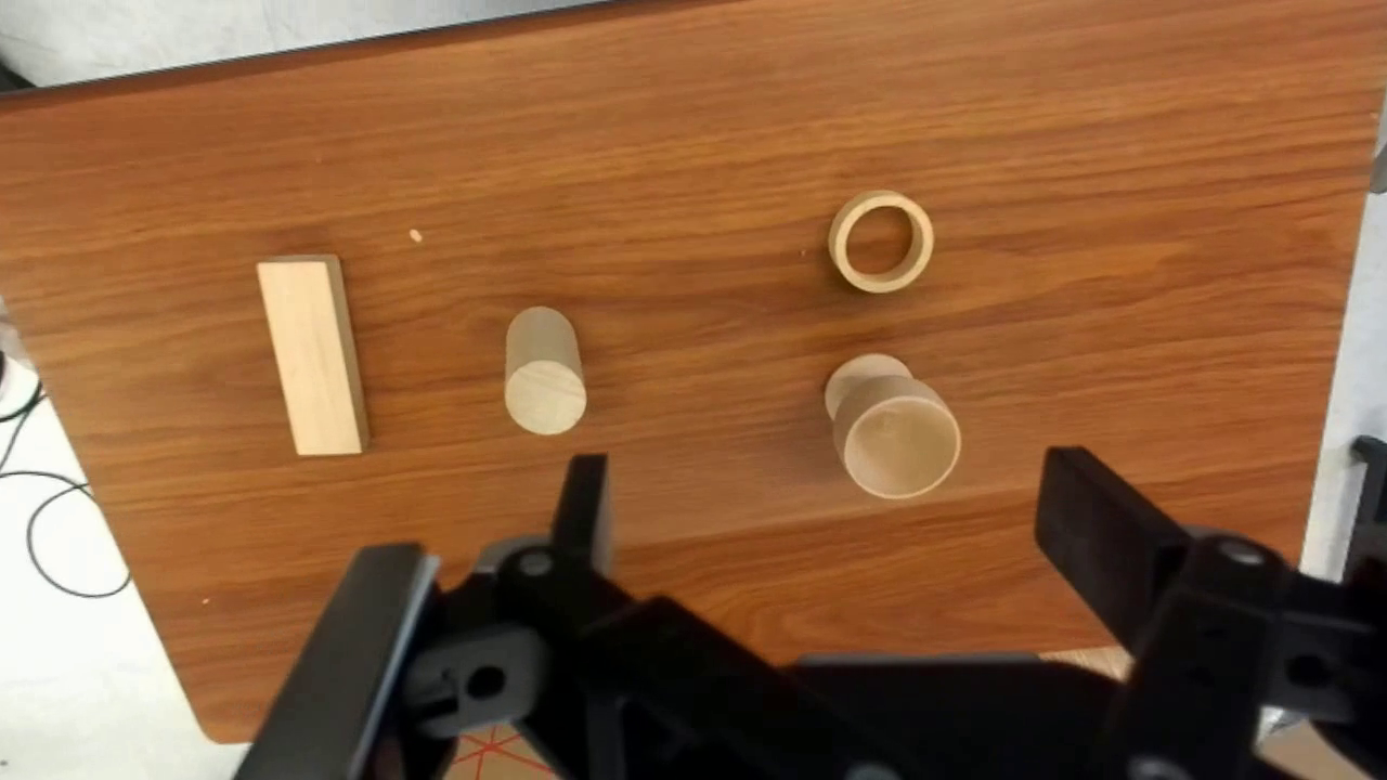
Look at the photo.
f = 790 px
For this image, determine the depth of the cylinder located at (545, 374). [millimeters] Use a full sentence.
Looking through the camera, the cylinder located at (545, 374) is about 310 mm away.
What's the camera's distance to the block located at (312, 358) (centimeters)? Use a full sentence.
Looking through the camera, the block located at (312, 358) is about 35.5 cm away.
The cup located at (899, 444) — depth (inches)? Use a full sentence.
The camera is separated from the cup located at (899, 444) by 13.4 in.
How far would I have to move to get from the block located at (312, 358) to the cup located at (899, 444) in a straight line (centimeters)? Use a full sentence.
The straight-line distance between the block located at (312, 358) and the cup located at (899, 444) is 26.1 cm.
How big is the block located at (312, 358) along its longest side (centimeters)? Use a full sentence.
In real life, the block located at (312, 358) is about 9.4 cm long.
